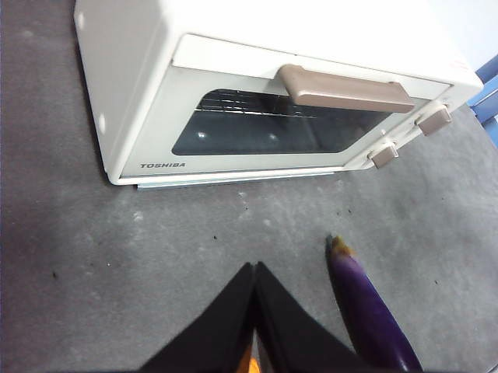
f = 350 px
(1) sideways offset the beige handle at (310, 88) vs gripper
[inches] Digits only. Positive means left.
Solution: -1.4
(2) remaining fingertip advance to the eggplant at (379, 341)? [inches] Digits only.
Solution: 7.5
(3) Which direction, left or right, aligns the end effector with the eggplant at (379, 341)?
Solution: right
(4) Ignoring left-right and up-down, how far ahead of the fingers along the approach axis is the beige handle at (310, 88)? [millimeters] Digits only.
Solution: 137
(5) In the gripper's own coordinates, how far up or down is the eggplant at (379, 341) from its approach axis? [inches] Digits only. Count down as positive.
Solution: 8.5
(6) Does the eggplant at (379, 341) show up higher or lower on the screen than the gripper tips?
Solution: lower
